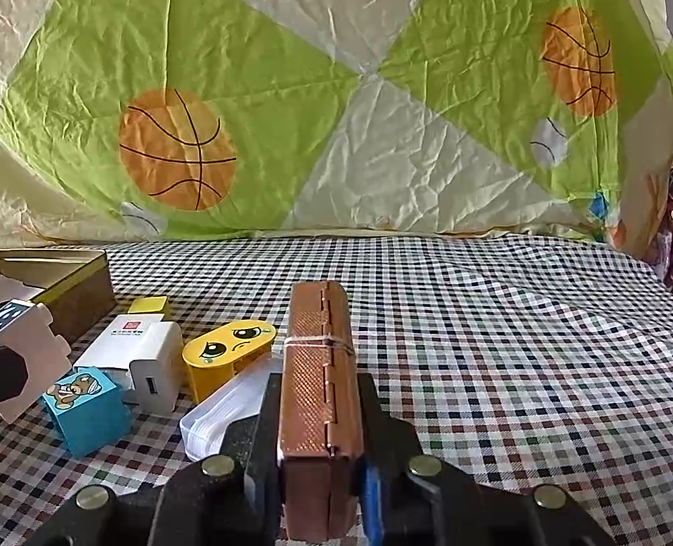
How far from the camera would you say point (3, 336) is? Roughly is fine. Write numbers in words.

eleven centimetres

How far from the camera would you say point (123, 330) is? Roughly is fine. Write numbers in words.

twenty-five centimetres

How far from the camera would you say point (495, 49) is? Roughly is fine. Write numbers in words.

forty-four centimetres

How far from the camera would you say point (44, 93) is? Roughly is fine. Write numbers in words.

forty-one centimetres

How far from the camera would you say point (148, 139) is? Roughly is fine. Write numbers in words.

forty-five centimetres

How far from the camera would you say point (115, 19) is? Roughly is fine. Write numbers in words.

thirty-nine centimetres

